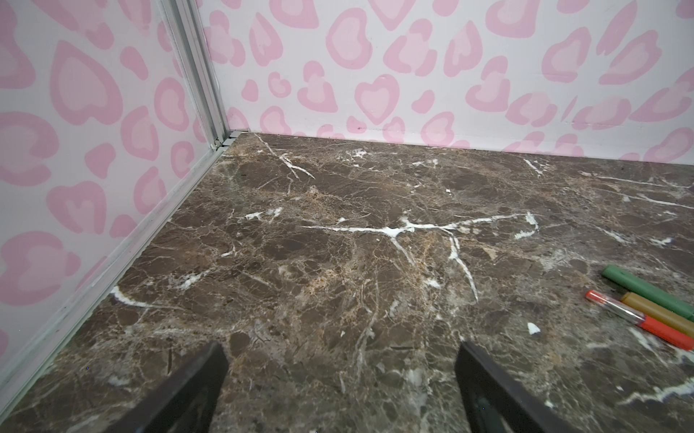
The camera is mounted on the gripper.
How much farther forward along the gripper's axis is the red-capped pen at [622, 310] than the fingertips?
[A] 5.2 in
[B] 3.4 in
[B] 3.4 in
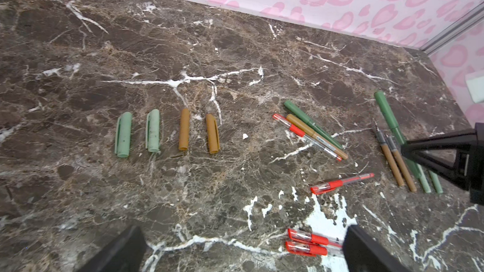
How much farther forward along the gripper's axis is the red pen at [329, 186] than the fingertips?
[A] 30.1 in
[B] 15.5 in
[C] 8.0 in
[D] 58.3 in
[C] 8.0 in
